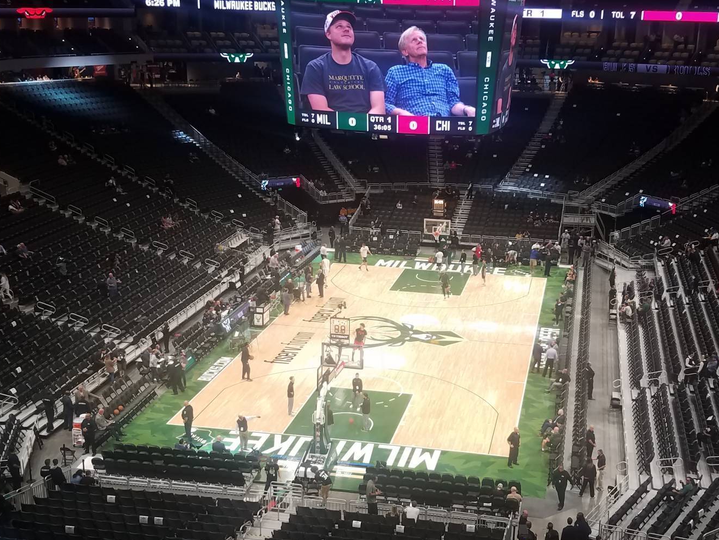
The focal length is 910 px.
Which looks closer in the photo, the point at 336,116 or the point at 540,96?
the point at 336,116

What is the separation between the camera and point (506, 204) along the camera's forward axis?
3985 cm

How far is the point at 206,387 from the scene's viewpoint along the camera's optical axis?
2391cm

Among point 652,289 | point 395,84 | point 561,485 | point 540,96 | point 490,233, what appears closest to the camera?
point 561,485

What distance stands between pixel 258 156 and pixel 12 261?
18.0 metres

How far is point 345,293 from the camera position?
3193 cm

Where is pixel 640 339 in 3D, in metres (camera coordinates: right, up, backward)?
(7.95, -1.97, -25.51)

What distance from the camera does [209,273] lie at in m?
30.4

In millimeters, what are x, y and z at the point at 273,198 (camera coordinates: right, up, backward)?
(-3673, 3067, -39430)

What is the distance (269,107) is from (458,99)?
24.4m

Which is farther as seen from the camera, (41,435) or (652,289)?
(652,289)

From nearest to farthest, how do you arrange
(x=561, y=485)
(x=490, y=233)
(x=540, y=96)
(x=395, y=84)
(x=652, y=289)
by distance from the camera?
(x=561, y=485) → (x=395, y=84) → (x=652, y=289) → (x=490, y=233) → (x=540, y=96)

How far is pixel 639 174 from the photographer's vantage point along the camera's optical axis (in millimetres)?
39431

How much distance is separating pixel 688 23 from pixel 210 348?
100 feet

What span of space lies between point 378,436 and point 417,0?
1087 cm

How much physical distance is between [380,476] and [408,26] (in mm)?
11726

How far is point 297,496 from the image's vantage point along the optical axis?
1739cm

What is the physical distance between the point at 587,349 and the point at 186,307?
38.7 feet

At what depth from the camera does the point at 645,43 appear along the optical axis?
4484 centimetres

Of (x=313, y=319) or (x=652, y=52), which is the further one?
(x=652, y=52)

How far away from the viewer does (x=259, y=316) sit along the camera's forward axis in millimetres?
27826

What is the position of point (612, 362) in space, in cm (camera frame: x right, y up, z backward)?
(704, -259, -2507)

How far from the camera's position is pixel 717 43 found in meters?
43.3
